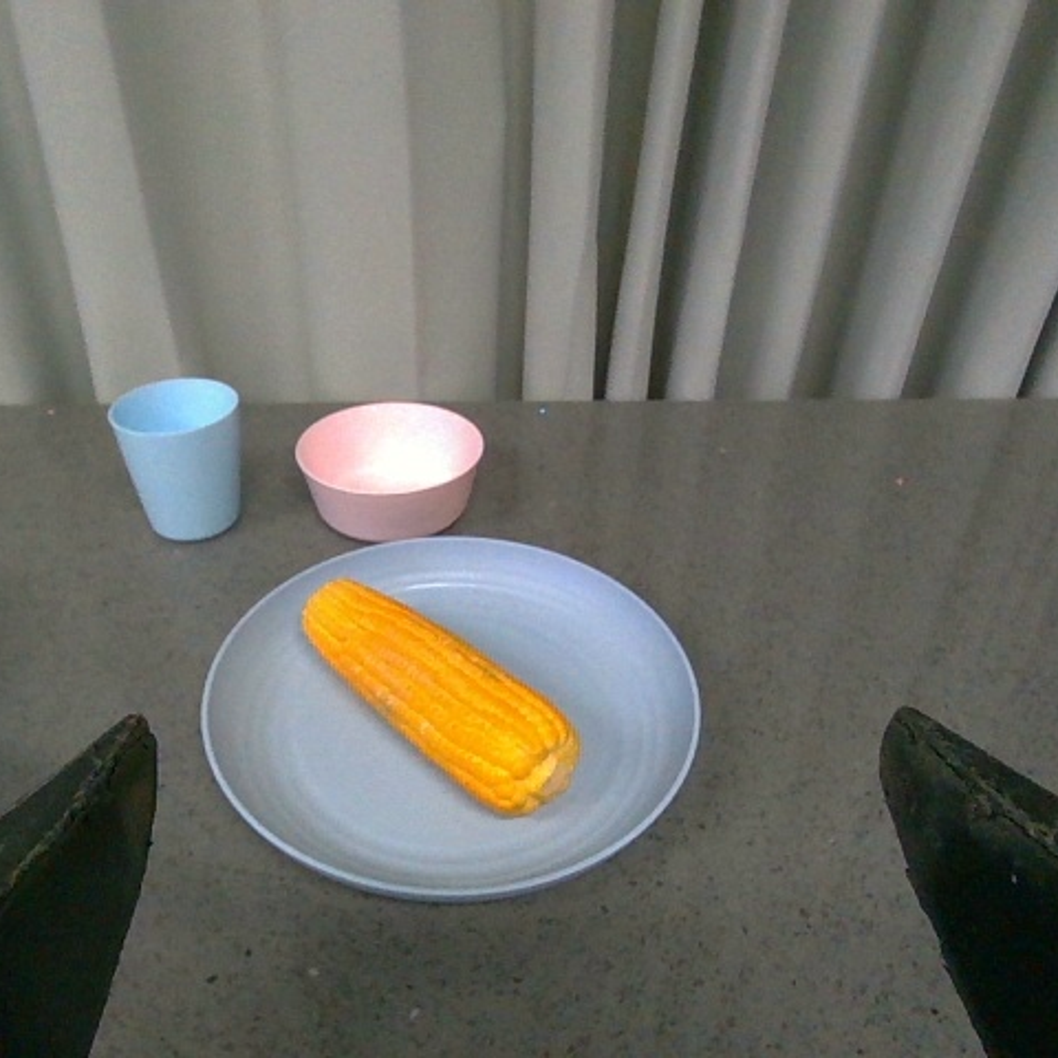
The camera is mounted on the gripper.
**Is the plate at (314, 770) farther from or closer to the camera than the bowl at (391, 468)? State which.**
Closer.

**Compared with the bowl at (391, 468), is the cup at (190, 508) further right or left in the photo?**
Left.

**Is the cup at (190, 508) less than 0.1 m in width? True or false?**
True.

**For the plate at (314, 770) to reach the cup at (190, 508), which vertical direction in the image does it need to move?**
Up.

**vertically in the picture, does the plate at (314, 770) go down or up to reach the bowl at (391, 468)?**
Up.

